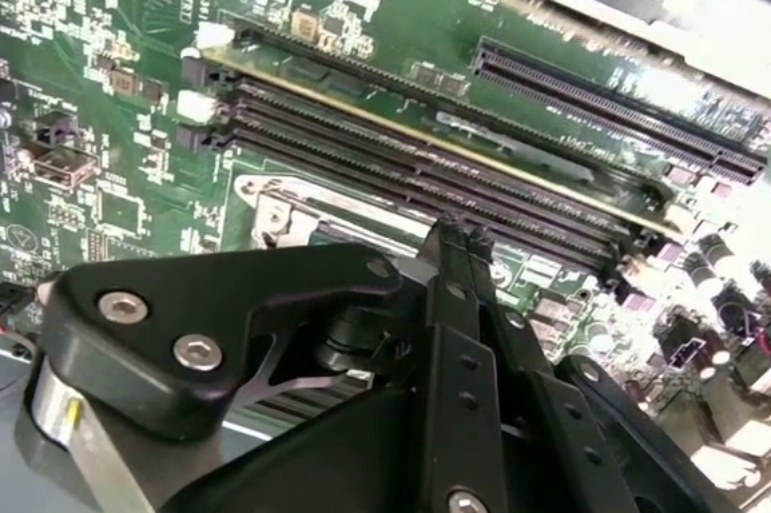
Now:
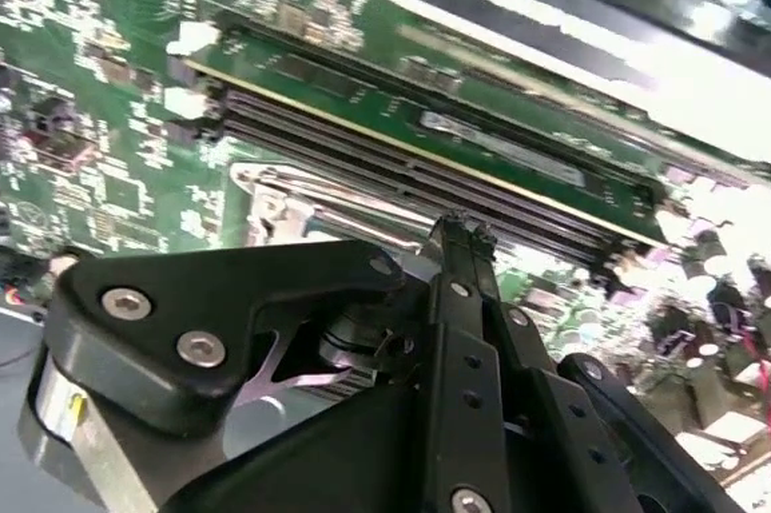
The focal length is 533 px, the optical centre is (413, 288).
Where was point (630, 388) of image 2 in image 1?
[641, 404]
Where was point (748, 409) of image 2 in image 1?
[767, 419]
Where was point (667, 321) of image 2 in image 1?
[676, 331]
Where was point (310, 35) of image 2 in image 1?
[322, 43]
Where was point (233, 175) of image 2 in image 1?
[237, 188]
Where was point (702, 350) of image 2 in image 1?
[714, 359]
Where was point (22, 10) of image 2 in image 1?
[33, 22]
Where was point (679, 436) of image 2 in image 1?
[696, 453]
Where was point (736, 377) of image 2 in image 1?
[751, 387]
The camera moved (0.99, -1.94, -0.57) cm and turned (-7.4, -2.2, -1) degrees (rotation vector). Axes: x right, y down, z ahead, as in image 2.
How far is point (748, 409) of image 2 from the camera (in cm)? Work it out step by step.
In image 1: (767, 419)
Lens distortion: small
Corrected for the turn = (767, 419) rotated by (7.4, 2.2, 1) degrees = (786, 357)
Shift in y = 357 - 409 = -52 px
Pixels from centre = 357 - 288 = 69 px
Depth = (focal length * move down - pixels from centre * move ahead) / shift = (533 * (-1.94) - 69 * (-0.57)) / (-52) = (-1034.02 - (-39.33)) / (-52) = -994.69 / (-52) = 19.1 cm
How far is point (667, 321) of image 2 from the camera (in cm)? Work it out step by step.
In image 1: (676, 331)
Lens distortion: small
Corrected for the turn = (676, 331) rotated by (7.4, 2.2, 1) degrees = (701, 267)
Shift in y = 267 - 321 = -54 px
Pixels from centre = 267 - 288 = -21 px
Depth = (focal length * move down - pixels from centre * move ahead) / shift = (533 * (-1.94) - (-21) * (-0.57)) / (-54) = (-1034.02 - 11.97) / (-54) = -1045.99 / (-54) = 19.4 cm
